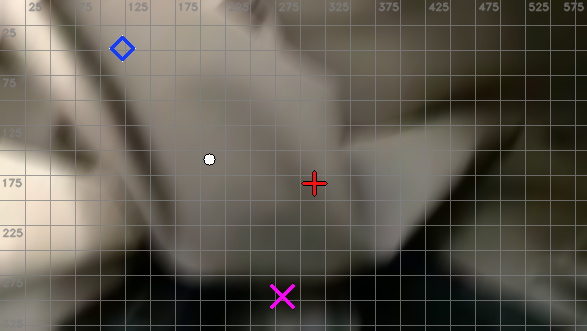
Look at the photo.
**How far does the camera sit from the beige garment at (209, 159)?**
From the lens, the beige garment at (209, 159) is about 3 in away.

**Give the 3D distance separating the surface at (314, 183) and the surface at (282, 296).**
Measured in 3D, the distance from the surface at (314, 183) to the surface at (282, 296) is 1 in.

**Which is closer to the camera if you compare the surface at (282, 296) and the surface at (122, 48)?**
The nearer to the camera, of the surface at (282, 296) and the surface at (122, 48), is the surface at (122, 48).

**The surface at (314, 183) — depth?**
Measured from the camera, the surface at (314, 183) is 3 in away.

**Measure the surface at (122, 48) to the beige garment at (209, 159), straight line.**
The 3D distance between the surface at (122, 48) and the beige garment at (209, 159) comes to 1 in.

